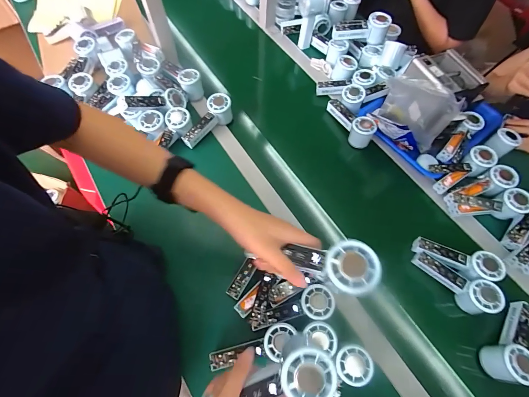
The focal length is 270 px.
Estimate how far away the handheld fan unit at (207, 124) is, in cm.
66.4
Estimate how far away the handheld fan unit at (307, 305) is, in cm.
46.9
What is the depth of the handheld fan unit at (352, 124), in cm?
68.6
